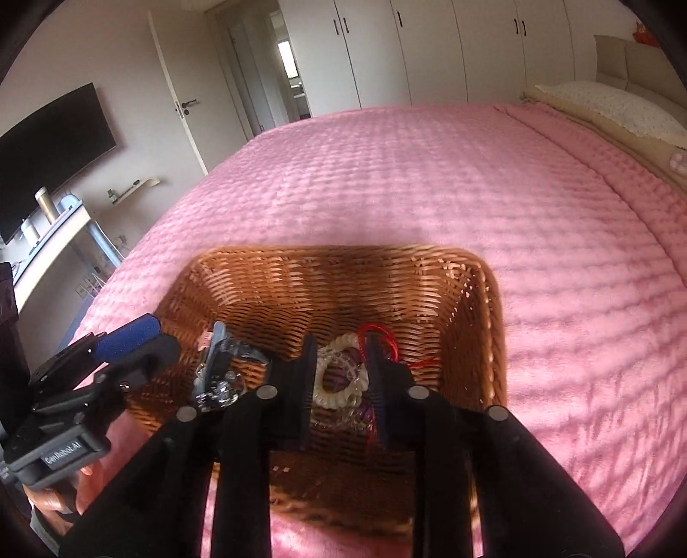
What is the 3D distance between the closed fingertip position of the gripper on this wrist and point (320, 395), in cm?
5.5

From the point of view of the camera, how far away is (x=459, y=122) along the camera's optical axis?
0.65 metres

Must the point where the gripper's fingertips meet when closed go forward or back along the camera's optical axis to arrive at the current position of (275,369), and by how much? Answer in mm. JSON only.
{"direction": "back", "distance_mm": 38}

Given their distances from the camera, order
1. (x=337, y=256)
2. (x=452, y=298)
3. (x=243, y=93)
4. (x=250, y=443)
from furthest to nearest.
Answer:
(x=243, y=93), (x=337, y=256), (x=452, y=298), (x=250, y=443)

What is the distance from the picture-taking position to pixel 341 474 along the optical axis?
5.34 inches

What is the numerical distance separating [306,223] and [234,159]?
2.115ft

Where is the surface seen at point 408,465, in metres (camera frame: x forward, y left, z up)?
(0.135, -0.042, -0.119)

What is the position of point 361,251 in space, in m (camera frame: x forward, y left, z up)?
(0.210, -0.015, 0.022)

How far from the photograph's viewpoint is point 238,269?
0.857ft

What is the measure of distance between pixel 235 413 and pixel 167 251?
1.578 feet

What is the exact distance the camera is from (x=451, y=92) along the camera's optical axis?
137.1 cm

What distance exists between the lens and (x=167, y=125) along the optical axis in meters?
1.44

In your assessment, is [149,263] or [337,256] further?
[149,263]

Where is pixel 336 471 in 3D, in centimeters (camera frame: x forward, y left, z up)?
(13.9, 0.4, -12.5)

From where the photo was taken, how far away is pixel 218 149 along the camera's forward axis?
201.5 centimetres

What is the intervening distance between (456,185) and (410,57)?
5.243 feet

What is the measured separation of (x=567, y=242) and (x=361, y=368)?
1.003 feet

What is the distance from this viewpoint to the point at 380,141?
1.930 ft

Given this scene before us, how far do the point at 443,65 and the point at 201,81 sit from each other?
2.00 m

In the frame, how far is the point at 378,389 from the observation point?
0.272 ft

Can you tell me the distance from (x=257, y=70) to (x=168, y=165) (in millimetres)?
2306

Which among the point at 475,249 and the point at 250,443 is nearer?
the point at 250,443

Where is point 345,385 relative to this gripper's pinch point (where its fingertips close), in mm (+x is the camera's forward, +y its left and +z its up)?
(29, -1, -31)

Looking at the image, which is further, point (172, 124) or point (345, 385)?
point (172, 124)

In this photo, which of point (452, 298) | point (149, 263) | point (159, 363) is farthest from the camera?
point (149, 263)

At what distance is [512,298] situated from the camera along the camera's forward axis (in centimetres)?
21.4

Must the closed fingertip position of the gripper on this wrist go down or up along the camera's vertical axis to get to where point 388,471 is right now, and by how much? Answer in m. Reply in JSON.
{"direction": "down", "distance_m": 0.087}
